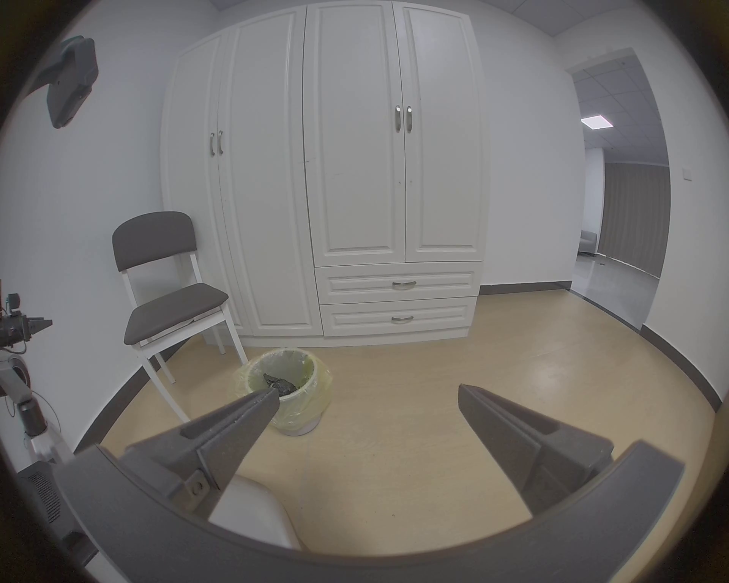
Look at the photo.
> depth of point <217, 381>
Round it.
76 centimeters.
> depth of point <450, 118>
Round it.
61 centimeters.
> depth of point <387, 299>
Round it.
92 centimeters.
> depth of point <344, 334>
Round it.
99 centimeters.
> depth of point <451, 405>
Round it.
65 centimeters.
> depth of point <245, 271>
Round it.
84 centimeters.
